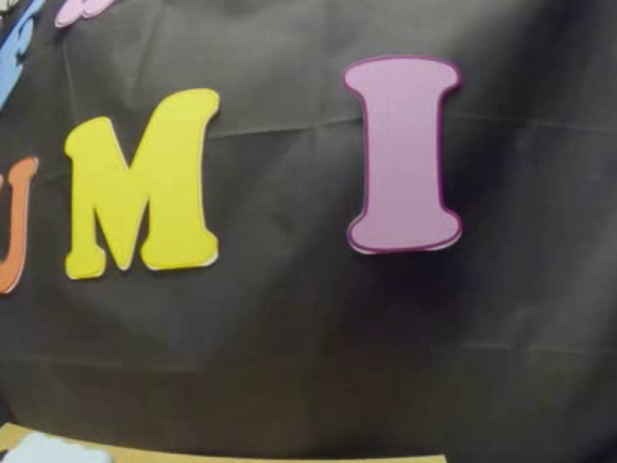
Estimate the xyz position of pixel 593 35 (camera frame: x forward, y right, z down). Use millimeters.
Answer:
(710, 453, -436)

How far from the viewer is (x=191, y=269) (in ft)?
2.541

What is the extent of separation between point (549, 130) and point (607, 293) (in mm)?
317

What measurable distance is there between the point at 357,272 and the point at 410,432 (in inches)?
12.32

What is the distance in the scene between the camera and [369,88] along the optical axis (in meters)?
0.735

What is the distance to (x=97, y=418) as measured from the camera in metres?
0.796

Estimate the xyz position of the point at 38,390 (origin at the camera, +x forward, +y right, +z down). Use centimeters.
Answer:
(80.2, -54.2, 28.9)

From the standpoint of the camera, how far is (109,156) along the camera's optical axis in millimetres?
800

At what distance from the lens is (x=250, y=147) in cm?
76.7

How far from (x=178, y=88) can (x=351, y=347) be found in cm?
56.8

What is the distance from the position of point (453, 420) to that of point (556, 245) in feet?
1.209

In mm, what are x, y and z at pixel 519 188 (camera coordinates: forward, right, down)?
(716, 318, -88)

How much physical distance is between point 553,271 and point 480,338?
0.562 ft

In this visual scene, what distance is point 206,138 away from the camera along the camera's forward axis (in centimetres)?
77.6

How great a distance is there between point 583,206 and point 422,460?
0.554 meters

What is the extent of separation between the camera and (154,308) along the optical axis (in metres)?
0.784

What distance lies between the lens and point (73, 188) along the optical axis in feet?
2.643

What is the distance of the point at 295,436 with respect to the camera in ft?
2.467
